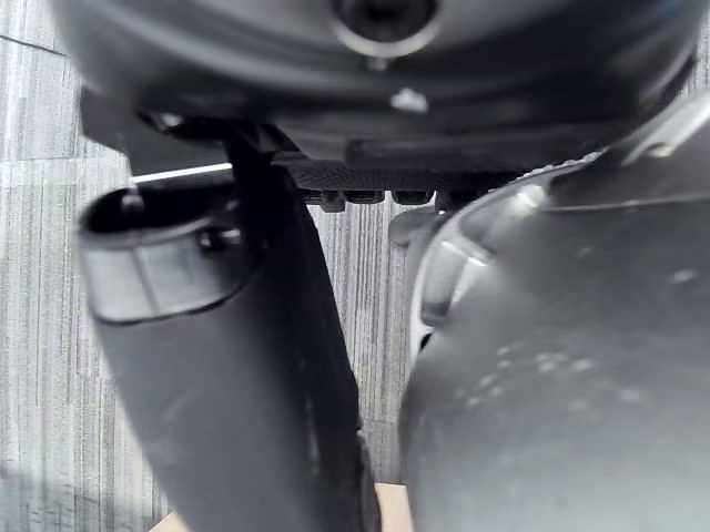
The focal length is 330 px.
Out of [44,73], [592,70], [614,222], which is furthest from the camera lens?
[44,73]

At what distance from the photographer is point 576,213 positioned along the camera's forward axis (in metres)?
0.08

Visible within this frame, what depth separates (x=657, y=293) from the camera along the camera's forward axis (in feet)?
0.19

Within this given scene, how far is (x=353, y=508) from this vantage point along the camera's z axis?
0.07m

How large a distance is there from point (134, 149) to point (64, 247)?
926 mm

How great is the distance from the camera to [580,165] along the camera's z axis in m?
0.09

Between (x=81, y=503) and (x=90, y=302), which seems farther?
(x=81, y=503)

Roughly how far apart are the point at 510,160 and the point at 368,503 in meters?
0.08

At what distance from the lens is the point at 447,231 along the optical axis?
0.09 m

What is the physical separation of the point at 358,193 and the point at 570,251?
6.8 centimetres

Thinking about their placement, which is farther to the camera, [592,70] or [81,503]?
[81,503]

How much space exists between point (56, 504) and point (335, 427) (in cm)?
116.1

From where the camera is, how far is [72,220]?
731 mm

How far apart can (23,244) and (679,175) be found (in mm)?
1100

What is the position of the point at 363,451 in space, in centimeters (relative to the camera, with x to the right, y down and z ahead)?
(0.0, 4.1, 7.5)

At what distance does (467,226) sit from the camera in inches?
3.59

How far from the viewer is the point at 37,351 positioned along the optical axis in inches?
30.62

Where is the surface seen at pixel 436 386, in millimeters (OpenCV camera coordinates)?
(14, 21, 61)

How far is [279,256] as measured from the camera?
5.4 cm

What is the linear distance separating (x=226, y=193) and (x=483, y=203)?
73mm

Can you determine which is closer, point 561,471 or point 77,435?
point 561,471

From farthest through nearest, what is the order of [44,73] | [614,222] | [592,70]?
[44,73] > [614,222] > [592,70]

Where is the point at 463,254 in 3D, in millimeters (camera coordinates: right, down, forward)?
(25, -4, 82)
